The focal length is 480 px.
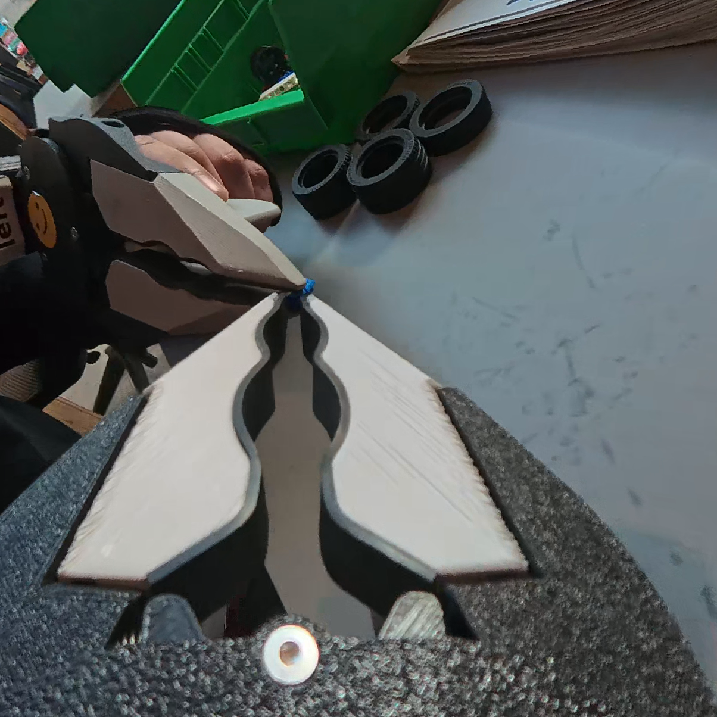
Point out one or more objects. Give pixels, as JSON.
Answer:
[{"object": "blue peg", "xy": [306, 287]}]

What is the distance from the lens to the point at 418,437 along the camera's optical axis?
0.088 meters

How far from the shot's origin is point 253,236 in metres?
0.153

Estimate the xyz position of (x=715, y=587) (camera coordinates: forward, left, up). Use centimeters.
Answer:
(13.5, -8.6, -5.7)

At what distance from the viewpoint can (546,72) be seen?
0.264 meters

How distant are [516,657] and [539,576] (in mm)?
12

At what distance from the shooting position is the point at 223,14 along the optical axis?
16.65 inches

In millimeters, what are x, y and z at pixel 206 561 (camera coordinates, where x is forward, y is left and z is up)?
(64, 22, -28)

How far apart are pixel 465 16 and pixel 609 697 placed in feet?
1.089

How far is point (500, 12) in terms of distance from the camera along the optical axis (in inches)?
10.51

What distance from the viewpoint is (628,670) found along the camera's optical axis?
0.197 ft

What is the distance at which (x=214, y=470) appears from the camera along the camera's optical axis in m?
0.076

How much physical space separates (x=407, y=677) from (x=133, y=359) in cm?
149.8

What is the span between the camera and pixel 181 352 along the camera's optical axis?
0.314 m
